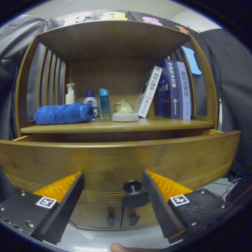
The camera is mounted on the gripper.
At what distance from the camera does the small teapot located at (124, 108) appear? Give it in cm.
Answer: 31.1 cm.
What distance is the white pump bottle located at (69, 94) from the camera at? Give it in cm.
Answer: 44.9 cm.
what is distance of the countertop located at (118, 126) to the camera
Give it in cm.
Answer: 23.5 cm.
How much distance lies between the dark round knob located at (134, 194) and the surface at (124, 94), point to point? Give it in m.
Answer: 0.532 m.
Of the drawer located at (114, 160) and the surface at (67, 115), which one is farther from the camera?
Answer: The surface at (67, 115).
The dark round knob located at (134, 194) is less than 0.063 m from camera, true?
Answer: No.
